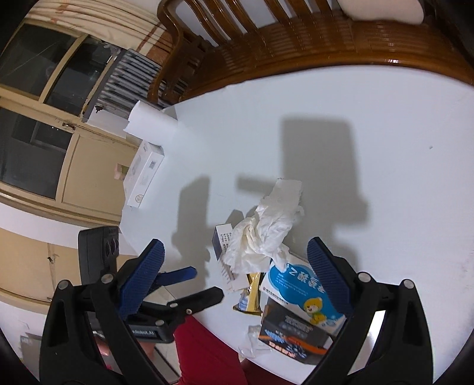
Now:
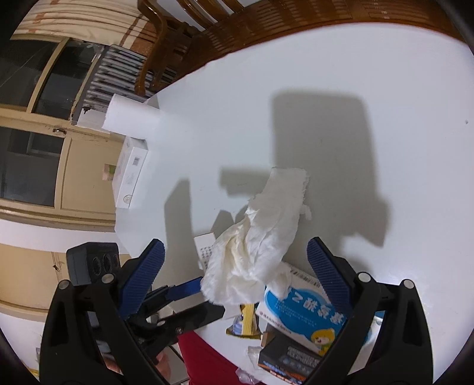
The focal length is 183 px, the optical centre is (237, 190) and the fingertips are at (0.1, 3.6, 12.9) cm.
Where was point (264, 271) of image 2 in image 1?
[271, 247]
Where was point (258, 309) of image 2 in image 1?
[262, 285]
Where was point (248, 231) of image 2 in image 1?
[259, 221]
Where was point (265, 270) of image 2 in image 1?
[272, 246]
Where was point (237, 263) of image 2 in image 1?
[250, 243]
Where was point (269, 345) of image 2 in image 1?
[269, 314]
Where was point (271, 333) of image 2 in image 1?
[271, 306]
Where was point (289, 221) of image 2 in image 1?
[288, 216]
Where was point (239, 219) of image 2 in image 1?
[250, 215]
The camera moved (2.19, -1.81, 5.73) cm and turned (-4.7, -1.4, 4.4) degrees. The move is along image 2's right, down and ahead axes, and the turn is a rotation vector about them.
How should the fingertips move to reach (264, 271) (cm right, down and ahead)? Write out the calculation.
Match in image 1: (271, 247)
Lens distortion: small
Without the rotation = (271, 247) rotated by (4.7, 1.4, -4.4) degrees = (279, 228)
Shift in y = 228 - 271 = -43 px
Pixels from centre = 228 - 190 = 38 px
Depth = (focal length * move down - pixels from centre * move ahead) / shift = (183 * (-1.81) - 38 * 5.73) / (-43) = (-331.23 - 217.74) / (-43) = -548.97 / (-43) = 12.8 cm
Right of the camera: about 2.1 cm
Down from the camera: about 6.2 cm
From the fingertips = (right, down, depth) - fingertips = (2.1, 6.2, 12.8) - (0.1, 3.6, 12.9) = (2.0, 2.6, -0.1) cm
Between the fingers? no
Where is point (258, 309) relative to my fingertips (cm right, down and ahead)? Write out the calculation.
Match in image 1: (262, 285)
Lens distortion: too large to triangulate
Depth: about 14.5 cm
Right of the camera: about 2.0 cm
Down from the camera: about 11.3 cm
From the fingertips = (right, down, depth) - fingertips = (2.0, 11.3, 14.5) - (0.1, 3.6, 12.9) = (1.9, 7.7, 1.6) cm
Between the fingers? no
